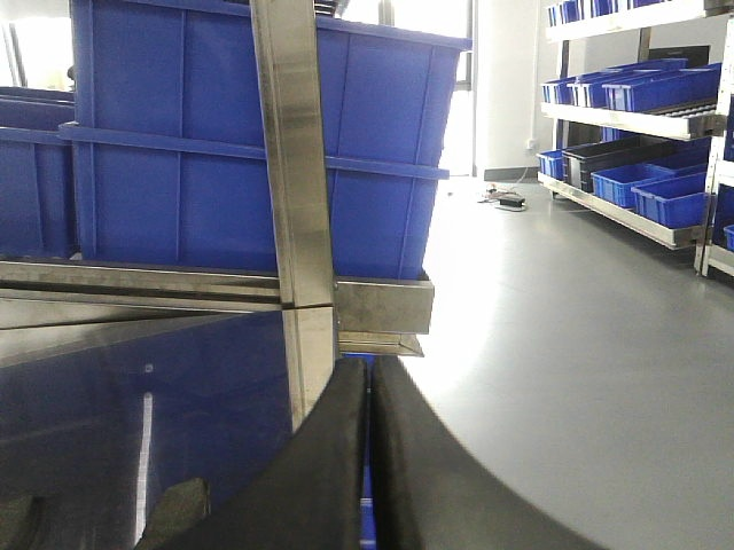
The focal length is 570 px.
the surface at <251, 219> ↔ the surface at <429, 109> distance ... 264 mm.
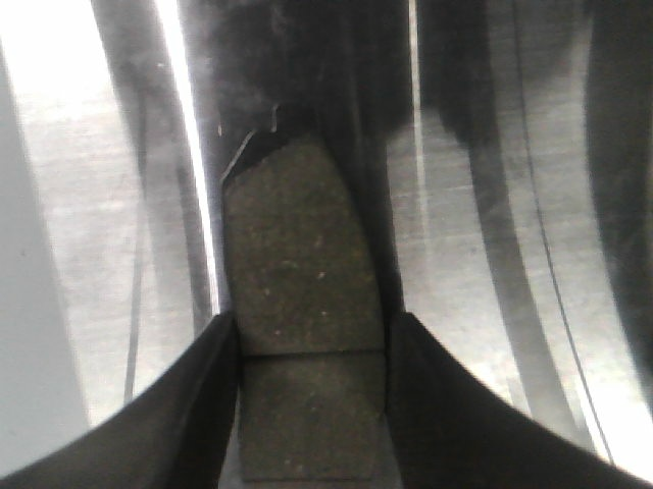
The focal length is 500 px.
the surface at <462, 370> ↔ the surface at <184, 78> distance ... 87 mm.
